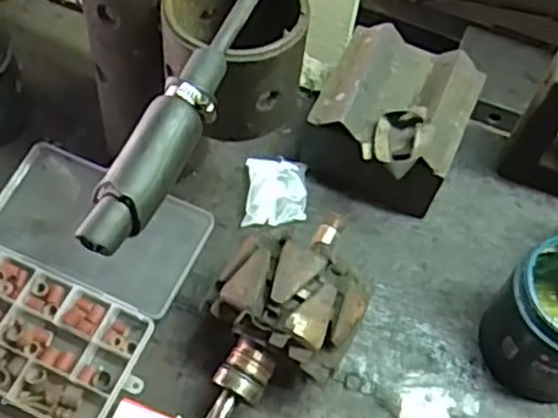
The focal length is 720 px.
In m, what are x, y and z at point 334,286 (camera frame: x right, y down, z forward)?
(0.037, 0.052, 0.486)

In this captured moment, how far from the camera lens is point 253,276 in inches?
18.81

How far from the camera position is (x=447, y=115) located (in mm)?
580

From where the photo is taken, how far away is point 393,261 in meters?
0.607

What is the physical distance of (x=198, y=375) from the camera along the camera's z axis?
544 millimetres

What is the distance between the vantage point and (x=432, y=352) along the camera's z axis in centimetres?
56.5

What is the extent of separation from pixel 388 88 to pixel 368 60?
0.099ft

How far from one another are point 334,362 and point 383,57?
26.6 centimetres

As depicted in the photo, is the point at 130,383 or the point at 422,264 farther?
the point at 422,264

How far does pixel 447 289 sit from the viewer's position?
59.9 centimetres

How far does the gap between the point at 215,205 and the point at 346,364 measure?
17.5 centimetres

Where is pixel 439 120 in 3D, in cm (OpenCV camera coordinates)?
(12.8, -7.0, 57.2)

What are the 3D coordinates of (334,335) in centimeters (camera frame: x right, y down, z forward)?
(3.7, 8.4, 48.0)

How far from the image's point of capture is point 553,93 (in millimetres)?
549

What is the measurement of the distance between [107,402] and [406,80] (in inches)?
13.71

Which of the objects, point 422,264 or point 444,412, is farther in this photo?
point 422,264

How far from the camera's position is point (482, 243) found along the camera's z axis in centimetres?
62.2

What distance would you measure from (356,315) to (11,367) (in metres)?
0.255

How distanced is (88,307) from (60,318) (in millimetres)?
22

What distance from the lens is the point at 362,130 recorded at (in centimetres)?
57.3

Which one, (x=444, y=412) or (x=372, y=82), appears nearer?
(x=444, y=412)
